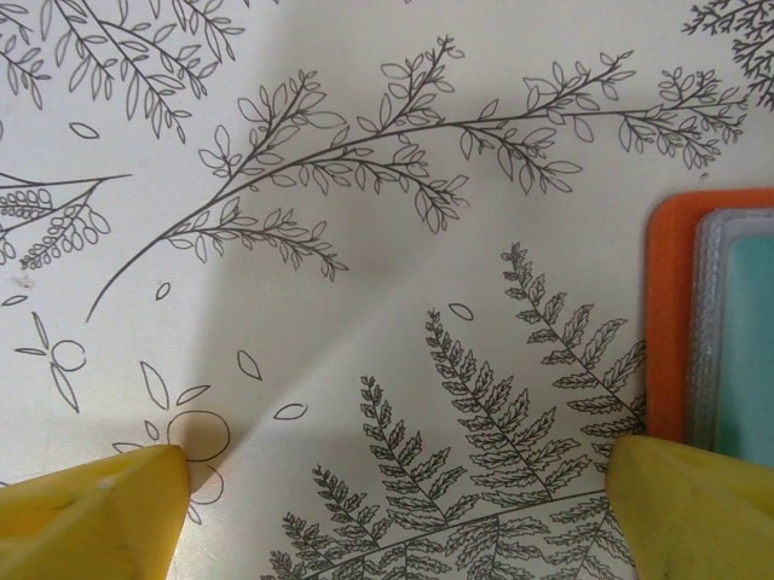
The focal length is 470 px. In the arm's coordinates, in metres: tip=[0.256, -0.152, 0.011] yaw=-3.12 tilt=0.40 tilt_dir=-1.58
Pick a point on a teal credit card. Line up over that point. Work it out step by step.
Teal credit card: pixel (745, 393)
Where the gripper would land: (400, 462)
Error right in the image ≈ 0.059 m
Error up in the image ≈ 0.016 m
Image right, in the arm's axes = (cos(yaw), sin(yaw)) = (cos(-3.12), sin(-3.12)) = (-1.000, -0.022)
Image up, in the arm's axes = (-sin(yaw), cos(yaw)) = (0.022, -1.000)
Move = error right · image right + error up · image up = 0.059 · (-1.000, -0.022) + 0.016 · (0.022, -1.000) = (-0.059, -0.017) m
New position = tip + move = (0.256, -0.152) + (-0.059, -0.017) = (0.197, -0.169) m
Distance to move = √((-0.059)² + (-0.017)²) = 0.061 m
Lined up to begin with (within 0.02 m)? 0.061 ≥ 0.02, so no
